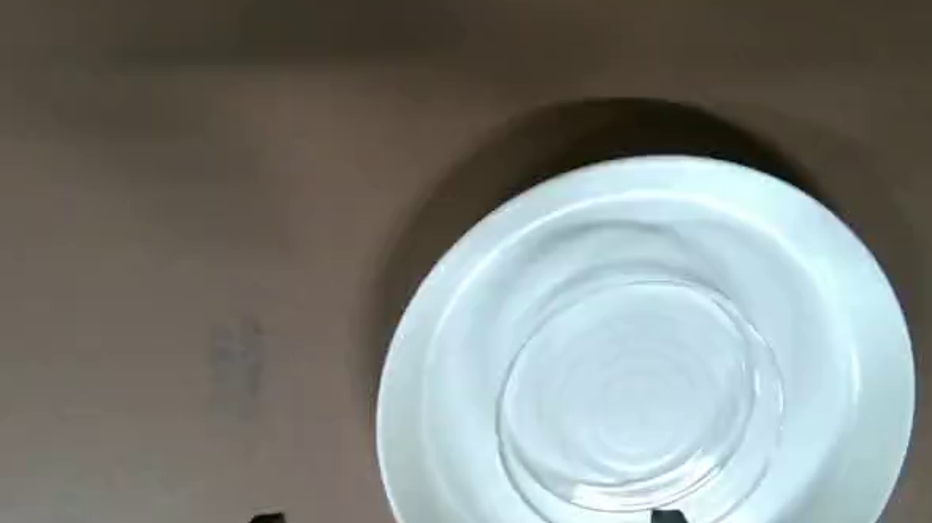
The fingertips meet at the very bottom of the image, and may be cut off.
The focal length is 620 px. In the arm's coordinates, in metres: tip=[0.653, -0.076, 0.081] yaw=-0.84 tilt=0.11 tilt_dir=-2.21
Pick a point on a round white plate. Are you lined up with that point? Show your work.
Round white plate: at (631, 260)
Where the gripper would land: (482, 410)
Offset right in the picture ≈ 0.053 m
Offset up in the picture ≈ 0.055 m
Picture right, in the arm's axes = (cos(yaw), sin(yaw)) = (cos(-0.84), sin(-0.84)) = (0.667, -0.745)
Picture up, in the arm's axes = (-sin(yaw), cos(yaw)) = (0.745, 0.667)
Move = offset right × picture right + offset up × picture up = 0.053 × (0.667, -0.745) + 0.055 × (0.745, 0.667) = (0.076, -0.003) m
New position = tip + move = (0.653, -0.076) + (0.076, -0.003) = (0.729, -0.079) m
Length of the move = √(0.076² + (-0.003)²) = 0.076 m
Lined up (within 0.02 m)? 0.076 ≥ 0.02, so no
